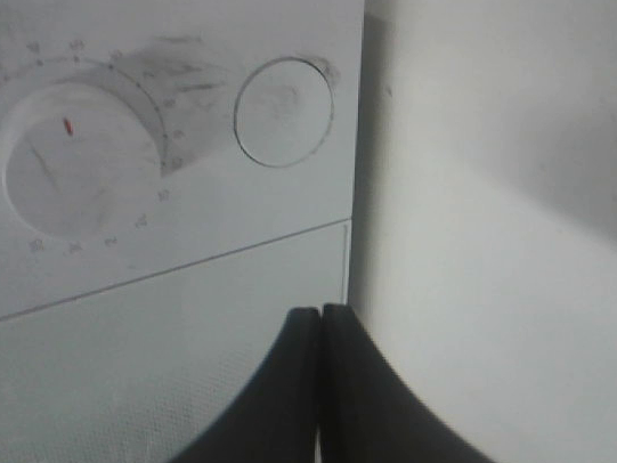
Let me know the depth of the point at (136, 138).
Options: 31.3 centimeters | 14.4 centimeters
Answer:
14.4 centimeters
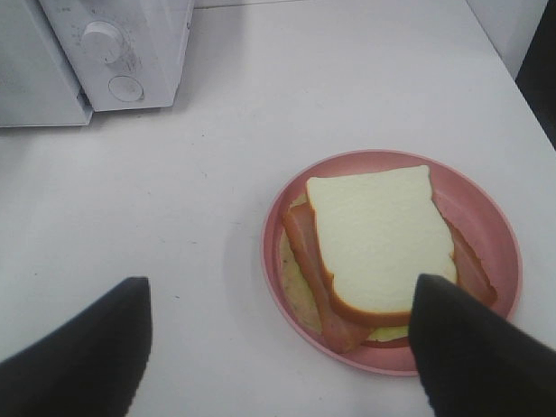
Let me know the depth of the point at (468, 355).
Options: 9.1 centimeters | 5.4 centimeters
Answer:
9.1 centimeters
